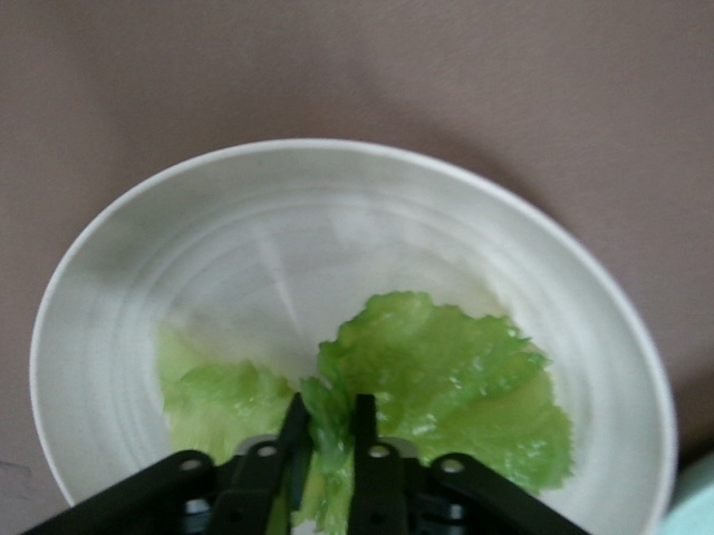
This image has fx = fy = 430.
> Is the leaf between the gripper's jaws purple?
No, it is green.
> What depth would a depth sensor at the camera report for the green lettuce near 446,379? Reply in plain English.
Approximately 14.2 centimetres.
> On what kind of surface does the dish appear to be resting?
The dish appears to be resting on a plain, brownish surface.
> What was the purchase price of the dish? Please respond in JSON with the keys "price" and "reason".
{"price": null, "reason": "The price cannot be determined from the photo."}
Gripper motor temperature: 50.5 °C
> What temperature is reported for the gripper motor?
The reported gripper motor temperature is 50.5 °C.
